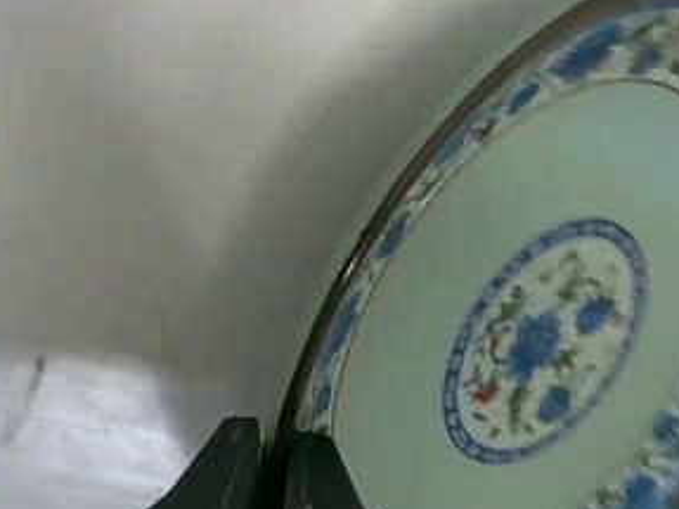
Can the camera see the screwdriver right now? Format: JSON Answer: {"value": false}
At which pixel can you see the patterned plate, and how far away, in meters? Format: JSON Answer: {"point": [561, 337], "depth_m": 0.190}
